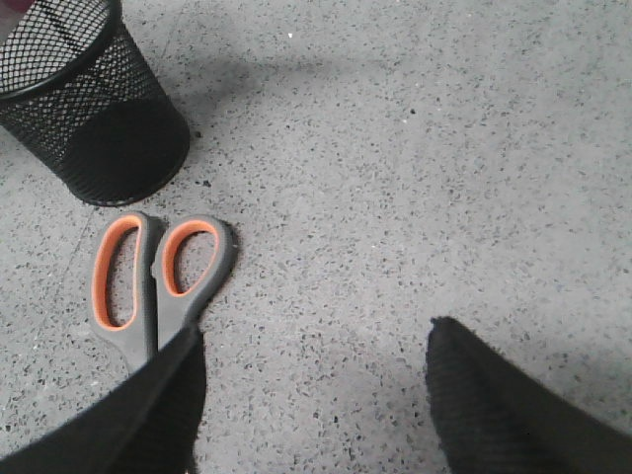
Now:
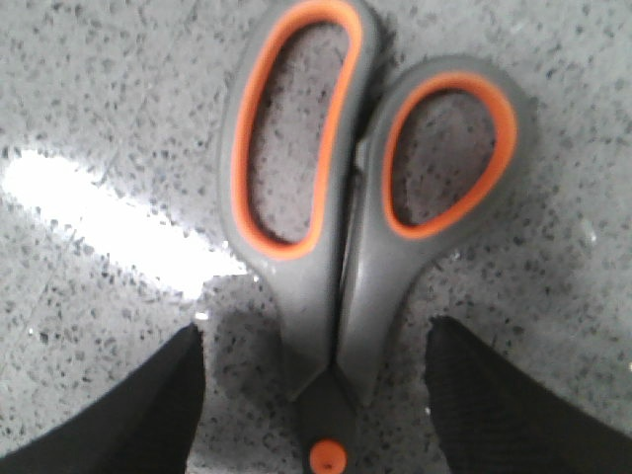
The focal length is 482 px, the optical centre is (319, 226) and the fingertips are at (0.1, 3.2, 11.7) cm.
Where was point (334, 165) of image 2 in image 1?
[138, 278]
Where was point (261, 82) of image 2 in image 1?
[106, 258]
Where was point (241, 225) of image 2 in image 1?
[100, 322]
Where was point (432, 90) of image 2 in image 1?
[184, 232]
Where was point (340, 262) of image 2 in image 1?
[155, 324]
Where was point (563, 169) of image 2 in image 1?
[260, 246]
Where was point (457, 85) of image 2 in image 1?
[196, 227]
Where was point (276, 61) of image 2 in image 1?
[115, 250]
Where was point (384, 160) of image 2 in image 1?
[162, 267]
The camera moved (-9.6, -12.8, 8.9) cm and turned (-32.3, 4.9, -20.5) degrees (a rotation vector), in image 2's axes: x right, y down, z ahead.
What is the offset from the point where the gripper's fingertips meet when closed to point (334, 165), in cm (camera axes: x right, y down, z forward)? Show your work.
Match in image 1: (138, 278)
Lens distortion: small
With the camera's turn undone = (138, 278) rotated by (32.3, -4.9, 20.5) degrees = (104, -103)
Parallax in y = -103 - 165 = -268 px
Pixels from centre = -103 - 226 = -329 px
Depth = (focal length * move down - pixels from centre * move ahead) / parallax = (482 * (-12.8) - (-329) * 8.9) / (-268) = (-6169.6 - (-2928.1)) / (-268) = -3241.5 / (-268) = 12.1 cm
Right of the camera = (x - centre x) * depth / focal length = (334 - 319) * 12.1 / 482 = 0.4 cm
Down from the camera = (y - centre y) * depth / focal length = (165 - 226) * 12.1 / 482 = -1.5 cm
From the fingertips = (right, down, depth) - fingertips = (0.4, -1.5, 12.1) - (0.1, 3.2, 11.7) = (0.3, -4.7, 0.4) cm
Would closing now pinch that exact spot? no
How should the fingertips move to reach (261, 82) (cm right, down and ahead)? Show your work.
Match in image 1: (106, 258)
Lens distortion: small
With the camera's turn undone = (106, 258) rotated by (32.3, -4.9, 20.5) degrees = (66, -148)
Parallax in y = -148 - 82 = -230 px
Pixels from centre = -148 - 226 = -374 px
Depth = (focal length * move down - pixels from centre * move ahead) / parallax = (482 * (-12.8) - (-374) * 8.9) / (-230) = (-6169.6 - (-3328.6)) / (-230) = -2841 / (-230) = 12.4 cm
Right of the camera = (x - centre x) * depth / focal length = (261 - 319) * 12.4 / 482 = -1.5 cm
Down from the camera = (y - centre y) * depth / focal length = (82 - 226) * 12.4 / 482 = -3.7 cm
From the fingertips = (right, down, depth) - fingertips = (-1.5, -3.7, 12.4) - (0.1, 3.2, 11.7) = (-1.6, -6.9, 0.7) cm
Would closing now pinch that exact spot? no
